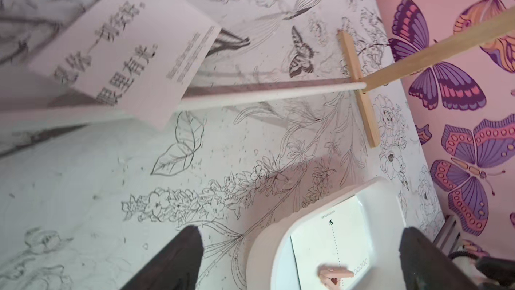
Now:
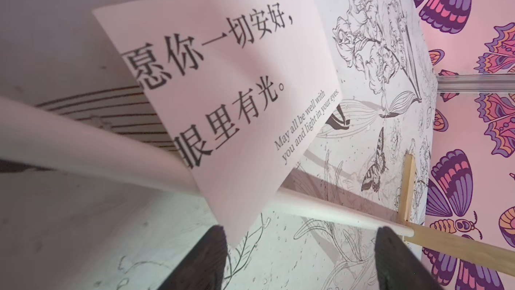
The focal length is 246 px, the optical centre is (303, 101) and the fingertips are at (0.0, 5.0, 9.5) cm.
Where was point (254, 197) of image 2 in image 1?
[165, 106]
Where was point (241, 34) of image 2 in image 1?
[108, 34]
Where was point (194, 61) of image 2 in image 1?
[87, 61]
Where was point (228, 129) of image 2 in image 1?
[126, 82]
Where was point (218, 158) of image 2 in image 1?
[127, 96]
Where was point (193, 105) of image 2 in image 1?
[98, 80]
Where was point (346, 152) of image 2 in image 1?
[257, 59]
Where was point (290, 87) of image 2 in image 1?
[162, 43]
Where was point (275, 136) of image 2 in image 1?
[164, 73]
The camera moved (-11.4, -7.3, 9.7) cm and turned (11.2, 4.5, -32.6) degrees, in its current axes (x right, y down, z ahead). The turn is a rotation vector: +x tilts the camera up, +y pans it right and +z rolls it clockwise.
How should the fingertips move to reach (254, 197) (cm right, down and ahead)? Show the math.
Same point in image 1: (165, 106)
Lens distortion: small
Without the rotation = (165, 106) rotated by (-11.2, -4.5, 32.6) degrees = (147, 69)
Shift in y = 69 - 197 = -128 px
Pixels from centre = 69 - 101 = -32 px
Depth = (focal length · move down - pixels from centre · move ahead) / shift = (246 · (-7.3) - (-32) · 9.7) / (-128) = (-1795.8 - (-310.4)) / (-128) = -1485.4 / (-128) = 11.6 cm
Right of the camera ≈ -2.3 cm
Down from the camera ≈ 4.3 cm
From the fingertips = (right, down, depth) - fingertips = (-2.3, 4.3, 11.6) - (0.0, 5.0, 9.5) = (-2.3, -0.7, 2.1) cm
Between the fingers? no
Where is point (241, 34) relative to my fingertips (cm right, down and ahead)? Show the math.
Same point in image 1: (108, 34)
Lens distortion: small
Without the rotation = (108, 34) rotated by (-11.2, -4.5, 32.6) degrees = (146, -18)
Shift in x = 146 - 241 = -95 px
Pixels from centre = 146 - 303 = -157 px
Depth = (focal length · move right - pixels from centre · move ahead) / shift = (246 · (-11.4) - (-157) · 9.7) / (-95) = (-2804.4 - (-1522.9)) / (-95) = -1281.5 / (-95) = 13.5 cm
Right of the camera ≈ -3.4 cm
Down from the camera ≈ -3.5 cm
From the fingertips = (right, down, depth) - fingertips = (-3.4, -3.5, 13.5) - (0.0, 5.0, 9.5) = (-3.4, -8.5, 4.0) cm
Between the fingers? no
